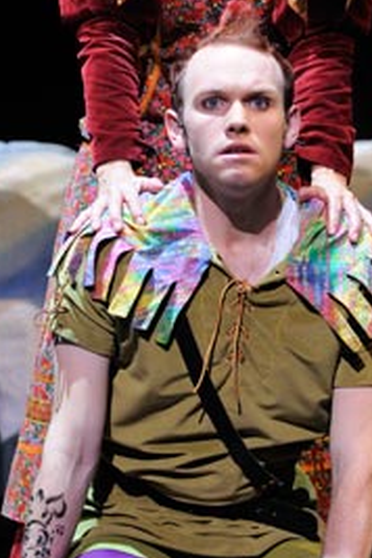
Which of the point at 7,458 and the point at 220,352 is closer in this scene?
the point at 220,352

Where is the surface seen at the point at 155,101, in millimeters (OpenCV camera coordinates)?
(-39, -228, 6277)

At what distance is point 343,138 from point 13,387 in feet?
9.40

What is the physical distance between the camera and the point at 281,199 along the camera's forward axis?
596cm

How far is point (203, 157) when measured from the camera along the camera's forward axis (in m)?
5.79

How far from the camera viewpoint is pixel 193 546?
5891 mm

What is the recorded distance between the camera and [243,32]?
590cm

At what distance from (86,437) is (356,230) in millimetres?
435

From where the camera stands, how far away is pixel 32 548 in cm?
577

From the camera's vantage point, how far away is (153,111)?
20.6ft

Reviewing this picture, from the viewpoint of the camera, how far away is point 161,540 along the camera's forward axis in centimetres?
590

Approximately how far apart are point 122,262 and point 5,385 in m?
3.11

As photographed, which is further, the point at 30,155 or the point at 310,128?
the point at 30,155

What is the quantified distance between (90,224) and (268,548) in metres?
0.45

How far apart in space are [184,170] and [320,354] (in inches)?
19.6

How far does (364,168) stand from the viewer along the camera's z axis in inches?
362

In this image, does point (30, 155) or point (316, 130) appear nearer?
point (316, 130)

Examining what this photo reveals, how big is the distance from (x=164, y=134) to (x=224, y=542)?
62 centimetres

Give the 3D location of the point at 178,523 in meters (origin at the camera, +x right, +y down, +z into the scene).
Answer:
(-0.01, 0.30, 5.93)

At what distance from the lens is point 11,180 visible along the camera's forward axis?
9.08 m

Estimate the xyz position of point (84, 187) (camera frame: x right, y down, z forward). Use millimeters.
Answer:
(-131, -119, 6330)
